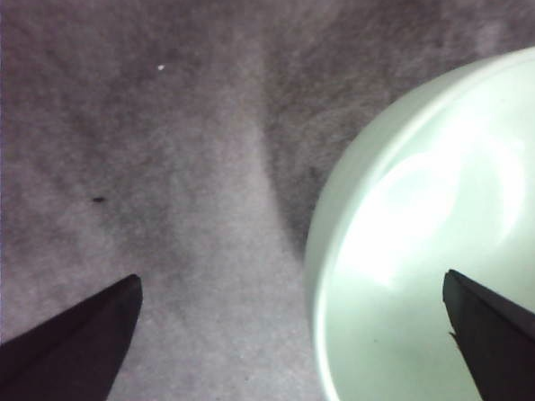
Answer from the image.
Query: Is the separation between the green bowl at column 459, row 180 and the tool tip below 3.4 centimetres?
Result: No.
